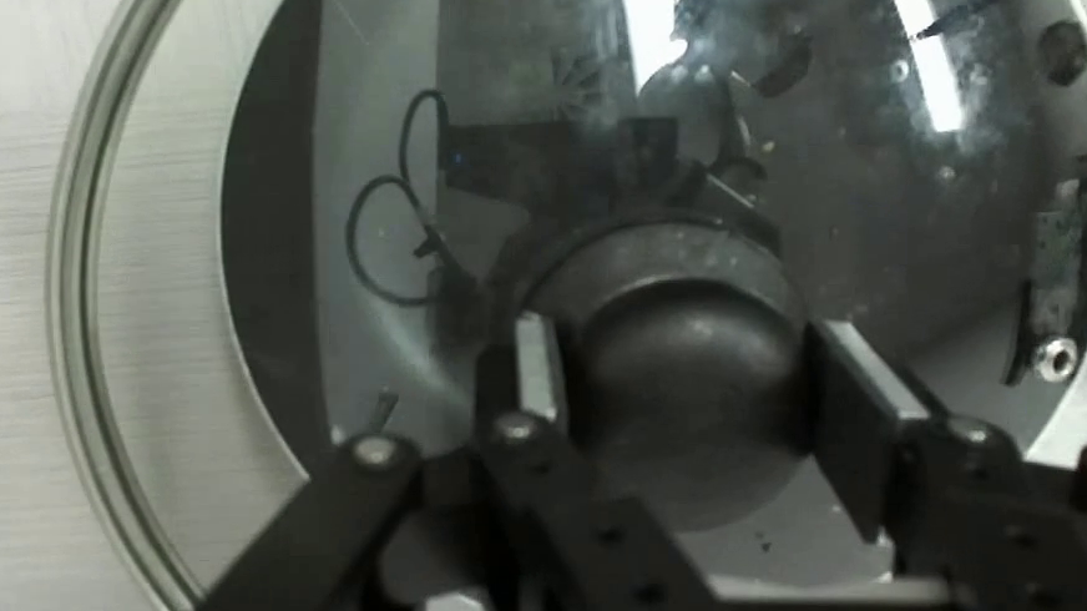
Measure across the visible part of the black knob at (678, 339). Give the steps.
True size: about 5.6 cm
Opposite edges: (640, 225), (738, 517)
Size in pixels = sqrt((738 - 640)^2 + (517 - 225)^2) = 308 px
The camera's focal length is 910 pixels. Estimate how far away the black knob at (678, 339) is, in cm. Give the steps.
Depth = focal length * true size / size in pixels = 910 * 5.6 / 308 = 16.5 cm
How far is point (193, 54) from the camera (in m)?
0.357
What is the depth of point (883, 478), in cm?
13.5
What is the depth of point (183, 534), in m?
0.420
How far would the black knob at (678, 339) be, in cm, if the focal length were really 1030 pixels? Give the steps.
Depth = focal length * true size / size in pixels = 1030 * 5.6 / 308 = 18.7 cm
